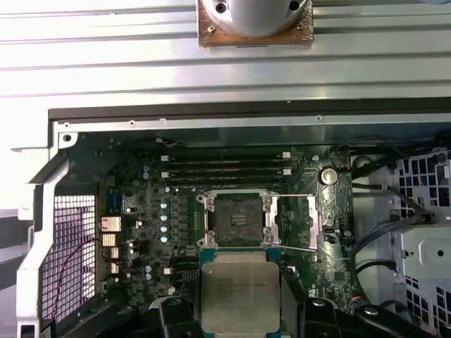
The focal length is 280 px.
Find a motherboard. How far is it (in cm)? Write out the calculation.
Position in the image: (160, 190)
Edges: (101, 228), (353, 227)
Apparent span = √((353 − 101)² + (228 − 227)²) = 252 px
Physical span ≈ 30.1 cm
Depth = focal length × physical span / apparent span = 280 × 30.1 / 252 = 33.4 cm
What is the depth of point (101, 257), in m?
0.322
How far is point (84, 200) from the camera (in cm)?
29.4
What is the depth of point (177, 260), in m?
0.342
